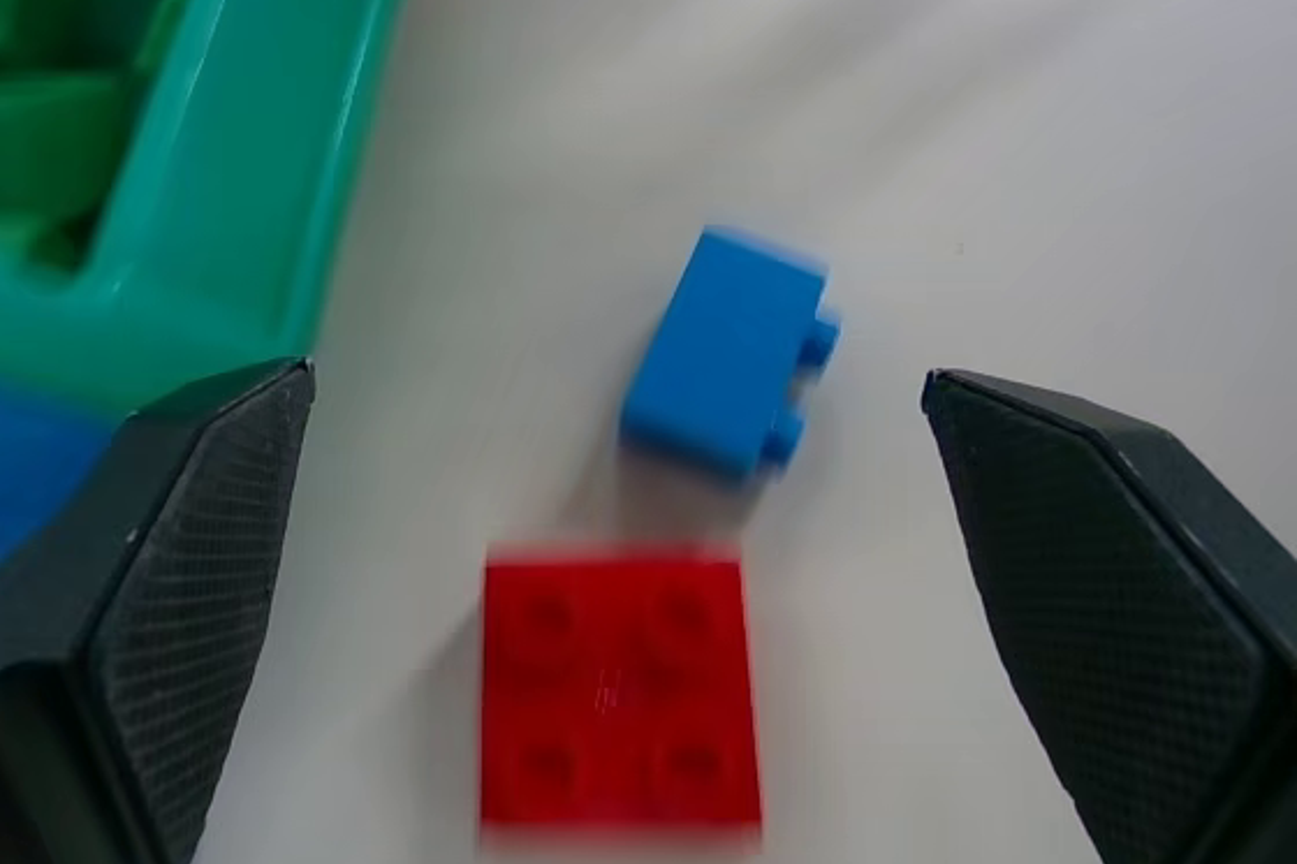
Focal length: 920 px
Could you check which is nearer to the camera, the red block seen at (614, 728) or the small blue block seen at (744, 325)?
The red block.
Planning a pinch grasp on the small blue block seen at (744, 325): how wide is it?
2.1 centimetres.
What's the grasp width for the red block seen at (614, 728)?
3.2 centimetres.
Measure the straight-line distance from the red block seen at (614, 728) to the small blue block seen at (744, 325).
6.0 centimetres.
